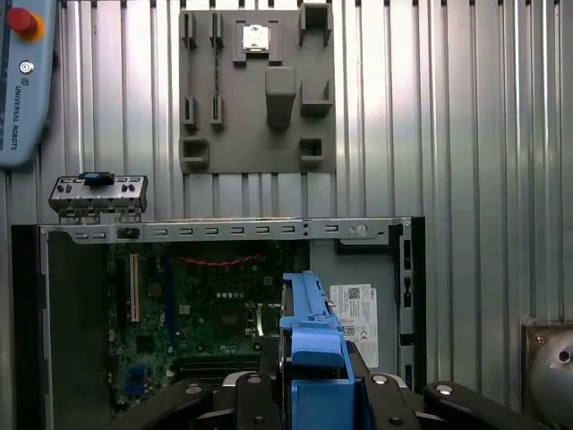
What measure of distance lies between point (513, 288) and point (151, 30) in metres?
0.605

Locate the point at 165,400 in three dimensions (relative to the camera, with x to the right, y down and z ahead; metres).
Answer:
(-0.034, 0.050, 0.097)

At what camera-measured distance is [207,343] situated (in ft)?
1.513

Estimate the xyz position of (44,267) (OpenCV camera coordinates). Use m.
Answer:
(-0.212, 0.042, 0.307)

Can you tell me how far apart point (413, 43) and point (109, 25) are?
411 mm

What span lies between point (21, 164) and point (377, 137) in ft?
1.509

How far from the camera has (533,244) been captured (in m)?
0.484

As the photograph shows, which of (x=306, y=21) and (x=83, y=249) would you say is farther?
(x=306, y=21)

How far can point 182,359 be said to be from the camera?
46.0 cm

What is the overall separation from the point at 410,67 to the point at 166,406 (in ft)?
1.658

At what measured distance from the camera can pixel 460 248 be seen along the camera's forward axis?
0.481 metres

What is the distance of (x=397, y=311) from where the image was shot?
32.0 centimetres

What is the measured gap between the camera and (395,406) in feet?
0.310

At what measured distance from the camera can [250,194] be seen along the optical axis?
1.551 ft

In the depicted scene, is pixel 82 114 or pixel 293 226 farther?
pixel 82 114

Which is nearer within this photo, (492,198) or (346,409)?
(346,409)

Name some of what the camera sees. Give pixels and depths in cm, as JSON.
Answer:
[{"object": "red button", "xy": [21, 21], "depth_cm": 41.8}, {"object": "white sticker", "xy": [354, 316], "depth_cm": 32.3}]

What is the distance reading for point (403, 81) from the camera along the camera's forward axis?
0.480 m
